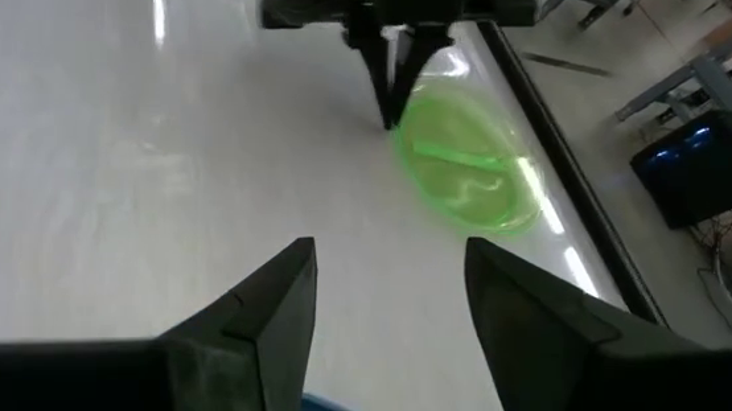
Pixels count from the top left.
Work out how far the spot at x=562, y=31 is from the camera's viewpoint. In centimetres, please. 314.2 cm
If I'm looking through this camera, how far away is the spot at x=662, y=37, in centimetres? 384.3 cm
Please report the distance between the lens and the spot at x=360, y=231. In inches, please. 11.1 in
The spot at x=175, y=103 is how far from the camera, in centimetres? 25.9 cm
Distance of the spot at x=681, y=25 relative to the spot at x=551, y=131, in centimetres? 419.2 cm
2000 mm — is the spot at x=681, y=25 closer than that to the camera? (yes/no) no
